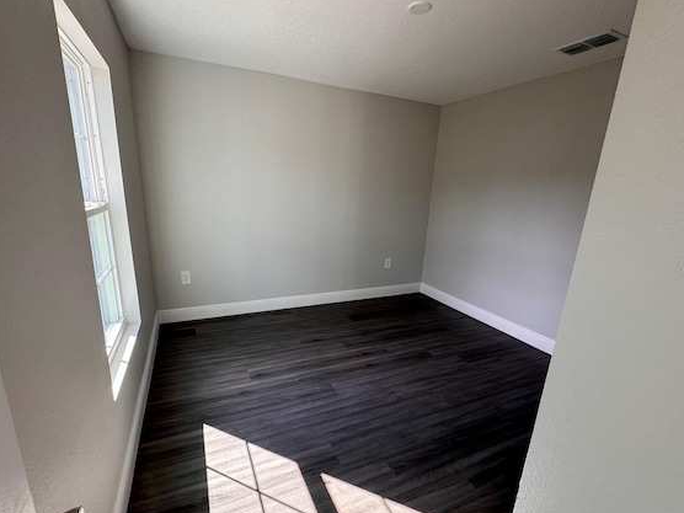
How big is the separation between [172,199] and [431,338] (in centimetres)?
264

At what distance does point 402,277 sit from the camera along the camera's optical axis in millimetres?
4240

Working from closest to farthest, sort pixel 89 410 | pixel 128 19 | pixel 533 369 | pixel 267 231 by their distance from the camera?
pixel 89 410
pixel 128 19
pixel 533 369
pixel 267 231

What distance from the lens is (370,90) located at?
339 centimetres

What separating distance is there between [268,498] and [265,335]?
163cm

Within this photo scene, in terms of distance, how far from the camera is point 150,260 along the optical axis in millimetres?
2816

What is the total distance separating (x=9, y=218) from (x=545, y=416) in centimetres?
137

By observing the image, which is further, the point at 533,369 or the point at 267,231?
the point at 267,231

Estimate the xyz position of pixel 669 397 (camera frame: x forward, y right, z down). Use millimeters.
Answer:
(662, 643, 280)

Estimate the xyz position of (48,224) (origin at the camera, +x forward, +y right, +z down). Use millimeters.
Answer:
(833, -764, -81)

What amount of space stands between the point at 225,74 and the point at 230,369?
2.43 m

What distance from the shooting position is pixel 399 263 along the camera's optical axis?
4156 millimetres

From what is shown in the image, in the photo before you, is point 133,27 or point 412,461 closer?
point 412,461

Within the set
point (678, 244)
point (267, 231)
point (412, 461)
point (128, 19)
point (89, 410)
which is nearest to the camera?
point (678, 244)

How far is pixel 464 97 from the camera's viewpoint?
140 inches

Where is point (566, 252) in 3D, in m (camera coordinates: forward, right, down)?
(2.74, 1.81, -0.02)

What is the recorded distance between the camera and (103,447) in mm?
1113

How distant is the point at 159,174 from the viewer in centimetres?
276

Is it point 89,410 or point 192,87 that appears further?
point 192,87

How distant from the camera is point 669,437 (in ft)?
2.18

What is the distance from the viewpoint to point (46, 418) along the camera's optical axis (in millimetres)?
711

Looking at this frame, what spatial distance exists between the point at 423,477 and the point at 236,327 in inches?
81.6

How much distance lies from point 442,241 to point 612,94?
1.96 meters
